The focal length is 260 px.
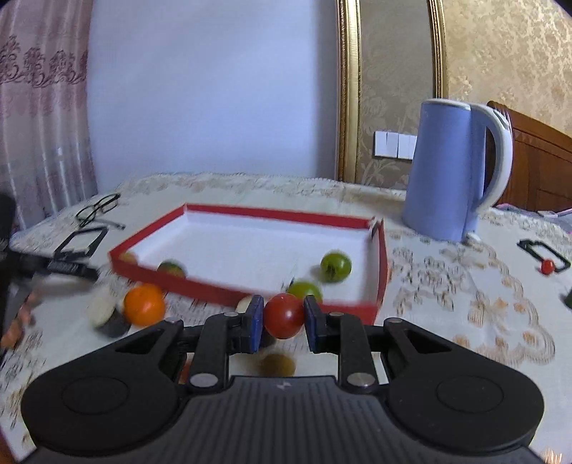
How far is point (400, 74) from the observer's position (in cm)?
75.1

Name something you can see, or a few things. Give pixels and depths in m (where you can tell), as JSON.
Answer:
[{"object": "striped green fruit", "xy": [172, 267], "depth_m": 0.273}, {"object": "blue kettle", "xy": [446, 167], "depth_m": 0.351}, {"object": "red box", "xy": [200, 286], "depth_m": 0.246}, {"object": "pale fruit", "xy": [101, 310], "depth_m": 0.195}, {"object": "red tomato", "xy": [284, 316], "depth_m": 0.124}, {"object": "small red fruit", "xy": [547, 266]}]

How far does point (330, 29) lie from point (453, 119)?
0.78 m

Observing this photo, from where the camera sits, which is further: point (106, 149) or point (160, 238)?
point (106, 149)

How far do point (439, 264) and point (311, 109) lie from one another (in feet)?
2.67

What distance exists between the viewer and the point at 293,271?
0.32 metres

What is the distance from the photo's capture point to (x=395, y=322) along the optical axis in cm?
8.7

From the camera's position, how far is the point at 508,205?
74.1 centimetres

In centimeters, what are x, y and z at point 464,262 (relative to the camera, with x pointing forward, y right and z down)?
(32.1, 26.5, 3.6)

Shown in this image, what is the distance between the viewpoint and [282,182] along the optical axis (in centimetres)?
69.5

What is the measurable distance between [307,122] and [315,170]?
19.3 centimetres

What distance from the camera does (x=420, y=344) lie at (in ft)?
0.25

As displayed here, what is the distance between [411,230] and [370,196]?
0.614ft

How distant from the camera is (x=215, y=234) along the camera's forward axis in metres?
0.40

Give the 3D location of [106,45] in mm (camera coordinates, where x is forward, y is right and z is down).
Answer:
(856, -879, -963)

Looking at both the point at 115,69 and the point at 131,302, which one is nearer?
the point at 131,302

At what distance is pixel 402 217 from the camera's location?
1.524ft
